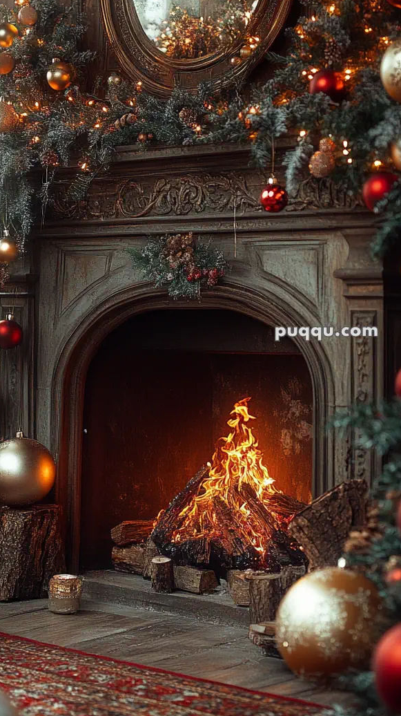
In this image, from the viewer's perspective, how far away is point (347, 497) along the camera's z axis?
3965 mm

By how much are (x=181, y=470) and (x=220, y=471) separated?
0.48m

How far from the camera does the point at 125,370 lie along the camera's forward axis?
5333 mm

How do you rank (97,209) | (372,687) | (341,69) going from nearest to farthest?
(372,687), (341,69), (97,209)

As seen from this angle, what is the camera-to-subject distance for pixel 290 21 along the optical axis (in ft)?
14.6

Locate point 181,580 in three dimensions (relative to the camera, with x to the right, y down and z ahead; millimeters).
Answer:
(-78, 929, 4848)

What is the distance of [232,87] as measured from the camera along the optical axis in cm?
456

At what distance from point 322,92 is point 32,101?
1569mm

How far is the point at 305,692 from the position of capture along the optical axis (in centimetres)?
371

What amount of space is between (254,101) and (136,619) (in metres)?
2.12

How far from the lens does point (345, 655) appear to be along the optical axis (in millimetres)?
3322

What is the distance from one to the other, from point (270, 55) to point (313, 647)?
2.22 m

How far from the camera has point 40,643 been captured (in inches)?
169

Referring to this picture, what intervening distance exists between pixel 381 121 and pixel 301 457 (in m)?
1.84

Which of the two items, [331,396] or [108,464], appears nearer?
[331,396]

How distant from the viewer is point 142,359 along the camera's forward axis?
17.6 feet

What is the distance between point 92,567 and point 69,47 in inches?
91.3

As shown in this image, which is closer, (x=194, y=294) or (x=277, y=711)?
(x=277, y=711)

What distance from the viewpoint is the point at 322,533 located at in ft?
12.9

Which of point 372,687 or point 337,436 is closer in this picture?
point 372,687

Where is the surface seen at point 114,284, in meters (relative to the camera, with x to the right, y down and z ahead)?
(-0.37, -0.32, 4.93)

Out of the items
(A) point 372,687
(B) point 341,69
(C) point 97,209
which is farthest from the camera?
(C) point 97,209

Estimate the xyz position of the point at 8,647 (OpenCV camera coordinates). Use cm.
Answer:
(-70, 105, 421)
